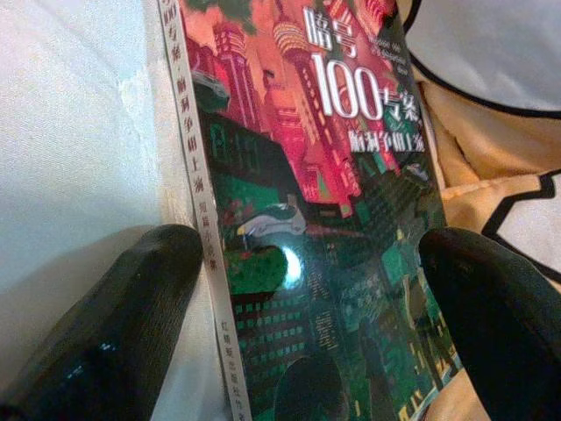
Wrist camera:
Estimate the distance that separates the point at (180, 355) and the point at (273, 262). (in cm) 3.6 centimetres
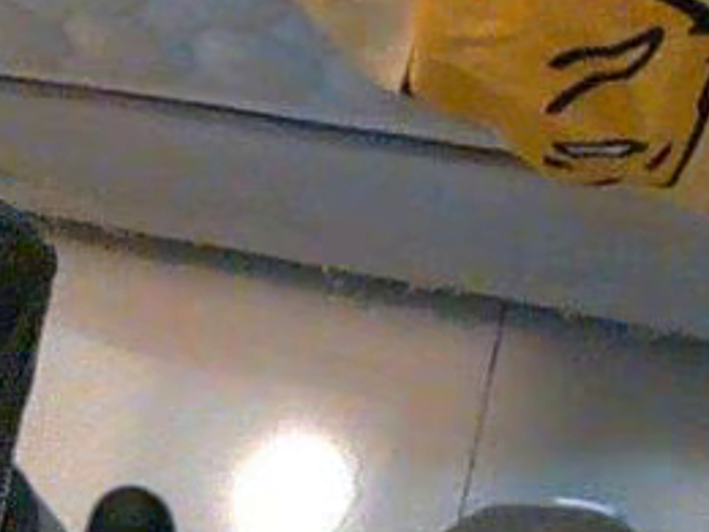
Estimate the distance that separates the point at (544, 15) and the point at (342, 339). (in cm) 46.9 centimetres
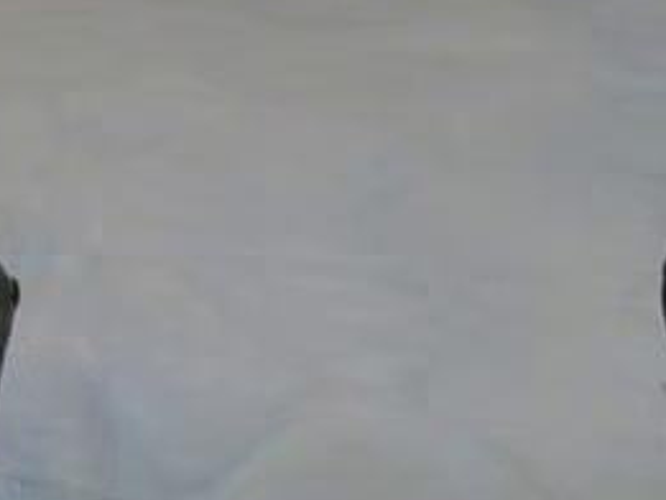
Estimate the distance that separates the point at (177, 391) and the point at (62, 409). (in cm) 4.2 centimetres
